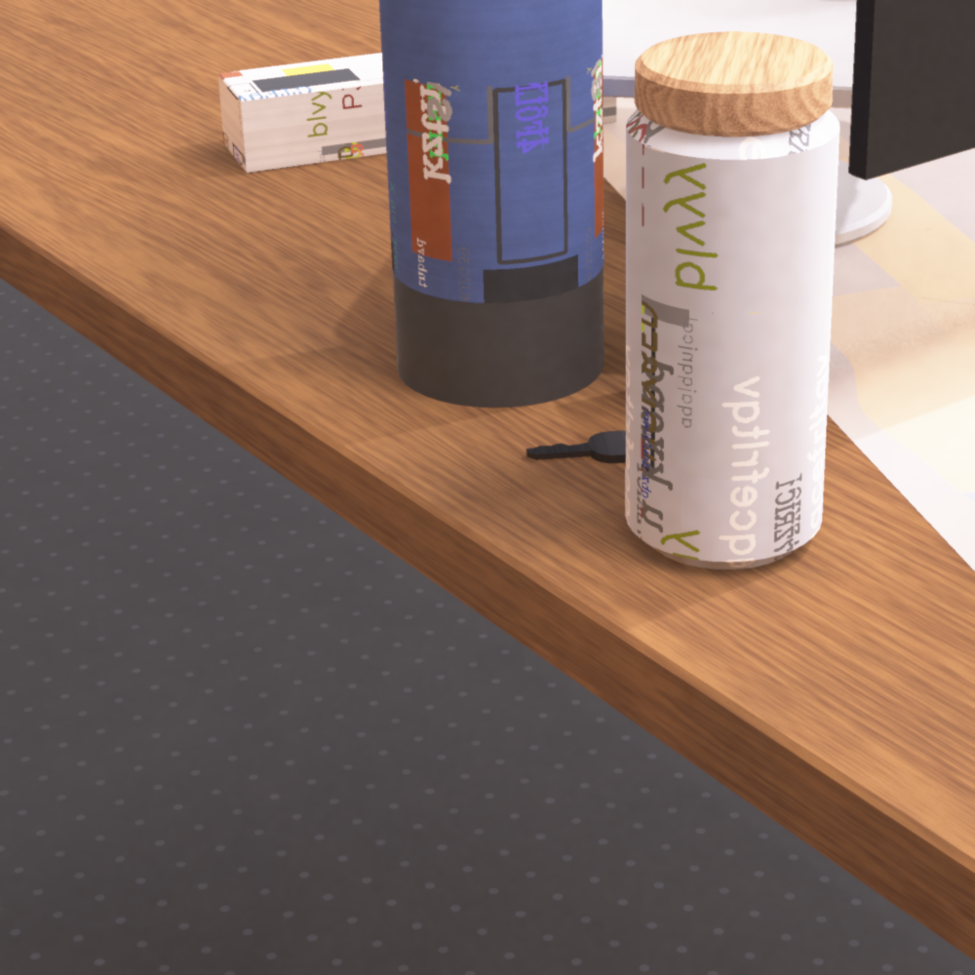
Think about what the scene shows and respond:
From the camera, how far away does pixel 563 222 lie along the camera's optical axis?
2.565 feet

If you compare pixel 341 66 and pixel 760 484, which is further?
pixel 341 66

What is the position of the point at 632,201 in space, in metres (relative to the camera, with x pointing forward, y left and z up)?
(0.660, -0.042, 0.083)

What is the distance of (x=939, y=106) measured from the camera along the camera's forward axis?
729 mm

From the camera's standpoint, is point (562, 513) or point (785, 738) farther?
point (562, 513)

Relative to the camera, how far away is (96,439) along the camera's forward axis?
2.200 metres

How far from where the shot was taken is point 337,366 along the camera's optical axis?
33.13 inches

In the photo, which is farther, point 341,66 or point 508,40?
point 341,66

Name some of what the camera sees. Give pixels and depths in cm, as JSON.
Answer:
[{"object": "jar", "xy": [728, 295], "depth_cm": 65.0}]

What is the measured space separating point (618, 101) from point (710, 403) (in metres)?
0.477

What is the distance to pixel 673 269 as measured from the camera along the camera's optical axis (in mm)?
653

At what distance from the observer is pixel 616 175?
101.8cm

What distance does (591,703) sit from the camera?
5.765 feet

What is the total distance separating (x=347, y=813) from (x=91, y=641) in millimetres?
335

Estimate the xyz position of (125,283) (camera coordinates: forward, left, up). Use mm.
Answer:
(921, 146, 82)

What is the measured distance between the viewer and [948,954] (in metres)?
1.478

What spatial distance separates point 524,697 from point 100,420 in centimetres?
66.3

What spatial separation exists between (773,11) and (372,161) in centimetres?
23.0
